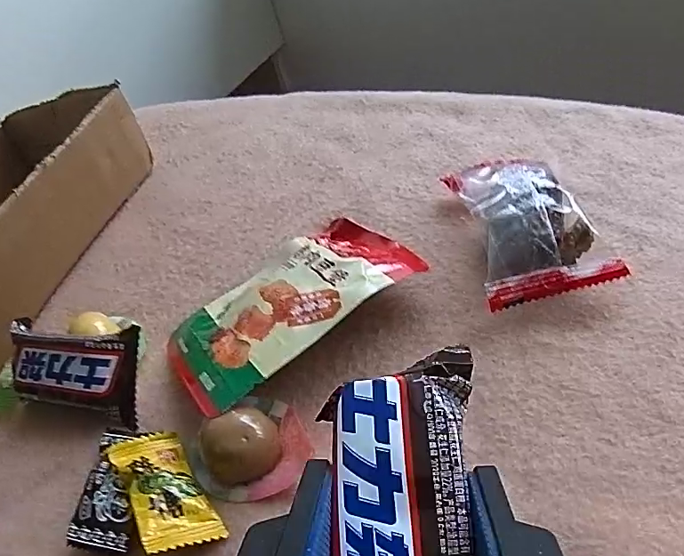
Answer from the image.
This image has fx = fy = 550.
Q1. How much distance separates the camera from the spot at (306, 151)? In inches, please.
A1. about 12.0 in

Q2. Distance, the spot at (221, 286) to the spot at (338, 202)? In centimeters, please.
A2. about 6.9 cm

